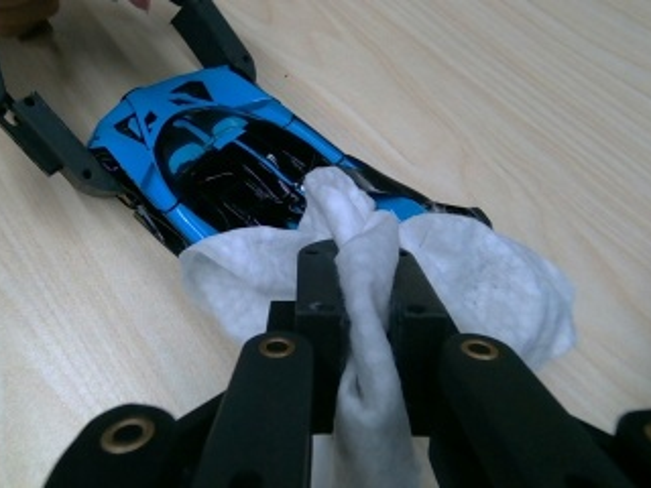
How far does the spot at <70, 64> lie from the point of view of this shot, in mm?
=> In this image, the depth of the spot at <70, 64> is roughly 200 mm.
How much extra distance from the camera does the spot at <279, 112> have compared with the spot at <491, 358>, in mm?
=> Compared with the spot at <491, 358>, the spot at <279, 112> is farther from the lens by 94 mm.
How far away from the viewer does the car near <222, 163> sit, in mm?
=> From the lens, the car near <222, 163> is about 145 mm away.
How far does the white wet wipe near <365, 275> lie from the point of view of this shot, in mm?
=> The picture puts the white wet wipe near <365, 275> at a depth of 88 mm.
